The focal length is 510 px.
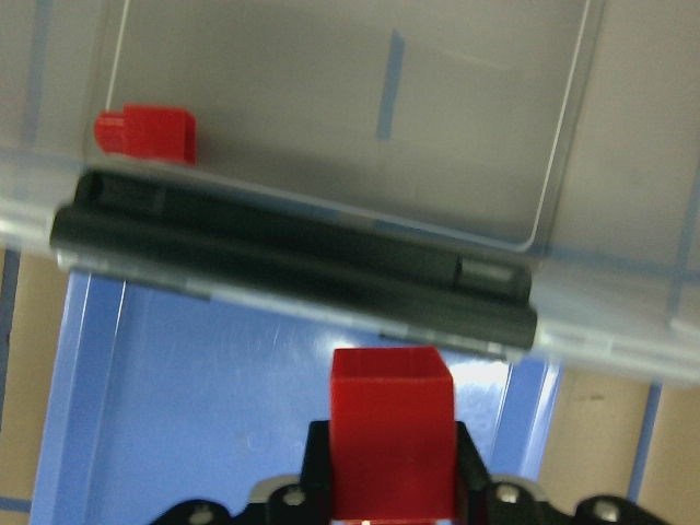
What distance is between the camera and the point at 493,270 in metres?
0.202

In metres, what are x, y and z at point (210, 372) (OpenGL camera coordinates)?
(-0.102, -0.078, -0.358)

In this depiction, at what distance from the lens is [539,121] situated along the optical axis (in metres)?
0.359

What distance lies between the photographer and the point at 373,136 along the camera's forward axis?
35.0 centimetres

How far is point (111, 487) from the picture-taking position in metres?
0.360

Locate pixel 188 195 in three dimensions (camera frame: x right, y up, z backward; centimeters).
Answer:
(-6.2, 2.5, -19.0)

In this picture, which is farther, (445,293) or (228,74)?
(228,74)

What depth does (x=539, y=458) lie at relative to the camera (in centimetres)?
36.5

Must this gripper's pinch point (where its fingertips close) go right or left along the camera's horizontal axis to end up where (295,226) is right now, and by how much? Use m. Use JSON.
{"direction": "left", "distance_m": 0.034}

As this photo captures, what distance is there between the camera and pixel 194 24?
0.335m

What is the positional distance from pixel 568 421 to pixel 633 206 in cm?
16.8

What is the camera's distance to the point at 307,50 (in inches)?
13.45

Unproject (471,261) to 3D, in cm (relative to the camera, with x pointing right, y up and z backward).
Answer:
(4.7, 0.0, -20.2)

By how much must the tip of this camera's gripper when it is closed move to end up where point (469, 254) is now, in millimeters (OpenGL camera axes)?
(34, 62, -43)

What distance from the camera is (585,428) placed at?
38.4 centimetres

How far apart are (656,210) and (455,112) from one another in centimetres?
16.8

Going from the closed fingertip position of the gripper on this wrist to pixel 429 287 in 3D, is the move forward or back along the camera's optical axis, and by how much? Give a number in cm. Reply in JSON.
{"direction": "forward", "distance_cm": 3.4}

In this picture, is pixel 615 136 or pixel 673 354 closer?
pixel 673 354

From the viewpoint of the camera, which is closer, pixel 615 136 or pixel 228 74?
pixel 228 74

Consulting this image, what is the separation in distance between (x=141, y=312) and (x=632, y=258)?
1.171 ft

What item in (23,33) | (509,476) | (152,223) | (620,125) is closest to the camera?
(509,476)

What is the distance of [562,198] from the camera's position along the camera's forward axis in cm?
36.6

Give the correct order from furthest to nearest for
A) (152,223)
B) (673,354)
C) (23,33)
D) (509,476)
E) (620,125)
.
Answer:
(620,125)
(23,33)
(673,354)
(152,223)
(509,476)

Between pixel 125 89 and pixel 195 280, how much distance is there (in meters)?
0.214

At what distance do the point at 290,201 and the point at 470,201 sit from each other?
0.419 ft

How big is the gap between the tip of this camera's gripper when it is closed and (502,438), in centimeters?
25.0

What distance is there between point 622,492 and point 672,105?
29.5 centimetres
